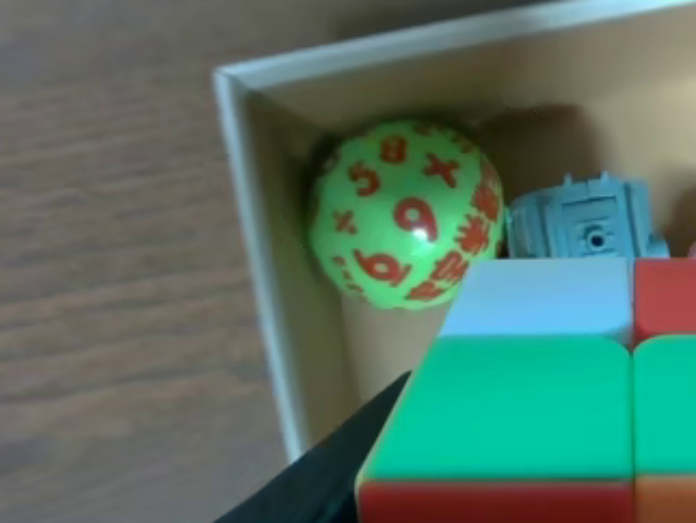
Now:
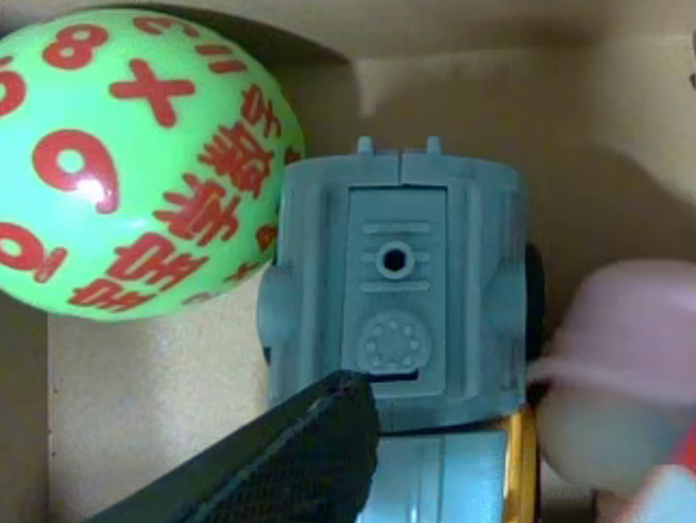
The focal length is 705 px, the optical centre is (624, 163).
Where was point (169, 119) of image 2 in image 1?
[453, 184]
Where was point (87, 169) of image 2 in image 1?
[421, 218]
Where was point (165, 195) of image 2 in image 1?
[457, 228]
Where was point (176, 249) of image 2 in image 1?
[462, 258]
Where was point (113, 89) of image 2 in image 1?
[424, 171]
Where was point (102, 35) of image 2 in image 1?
[404, 141]
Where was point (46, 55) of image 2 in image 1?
[382, 157]
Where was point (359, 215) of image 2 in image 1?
[571, 219]
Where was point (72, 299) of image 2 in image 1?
[407, 295]
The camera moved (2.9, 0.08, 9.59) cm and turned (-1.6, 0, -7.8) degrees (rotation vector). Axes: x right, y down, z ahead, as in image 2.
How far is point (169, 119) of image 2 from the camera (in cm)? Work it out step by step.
Same point in image 1: (453, 184)
Lens distortion: small
With the camera's turn undone = (453, 184) rotated by (1.6, 0, 7.8) degrees = (453, 141)
Disparity in x = 453 − 169 = 284 px
Pixels from centre = 453 − 624 = -171 px
Depth = (focal length × move right − pixels from centre × move ahead) ÷ disparity = (705 × 2.9 − (-171) × 9.59) ÷ 284 = (2044.5 − (-1639.89)) ÷ 284 = 3684.39 ÷ 284 = 13.0 cm
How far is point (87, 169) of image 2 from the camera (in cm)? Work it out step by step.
Same point in image 1: (421, 218)
Lens distortion: too large to triangulate
Depth by eye ≈ 12.0 cm
